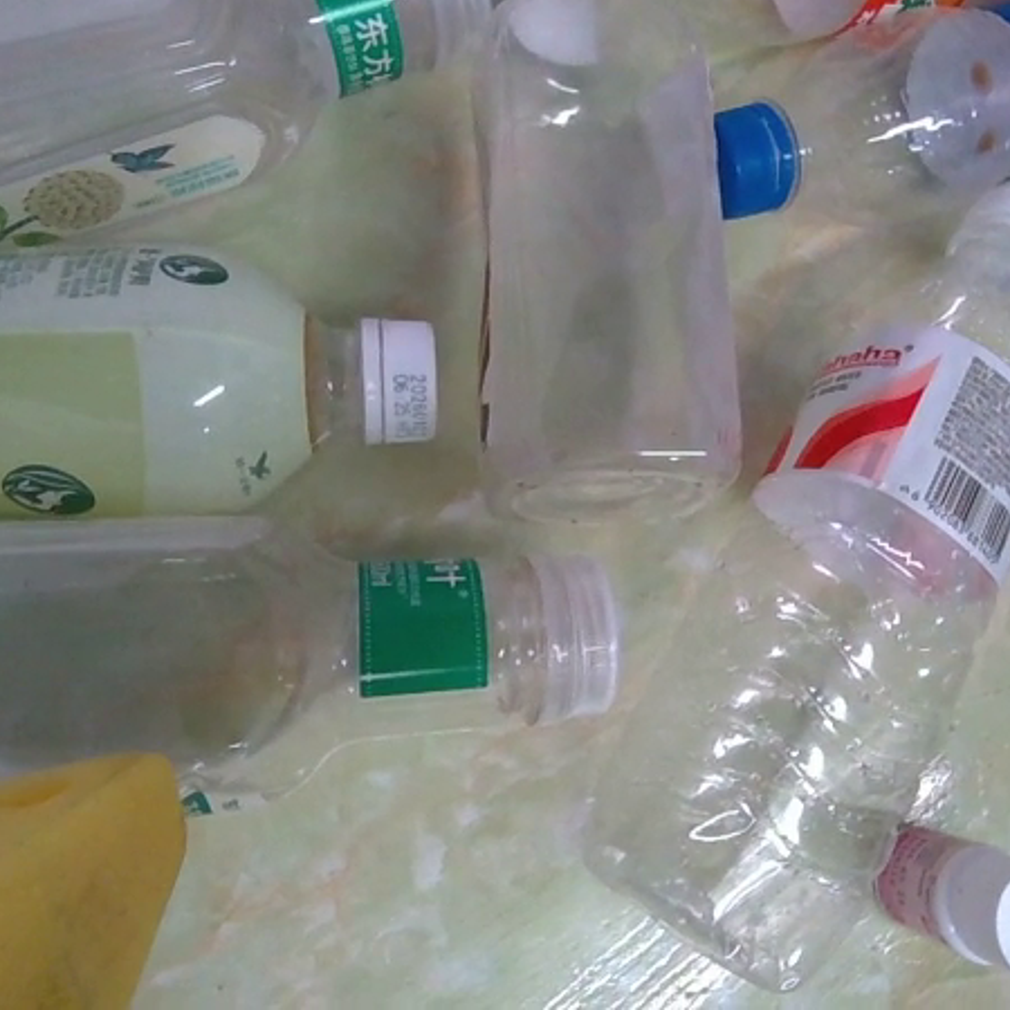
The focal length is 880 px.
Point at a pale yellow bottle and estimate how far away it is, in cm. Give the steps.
Pixel: (90, 380)
Edge pixels: (156, 248), (164, 513)
Size in the image = √((164 - 156)² + (513 - 248)²) = 265 px
True size ≈ 5.6 cm
Depth = focal length × true size / size in the image = 880 × 5.6 / 265 = 18.6 cm
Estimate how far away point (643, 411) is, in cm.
19.6
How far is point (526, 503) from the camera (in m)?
0.21
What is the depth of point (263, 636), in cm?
22.7
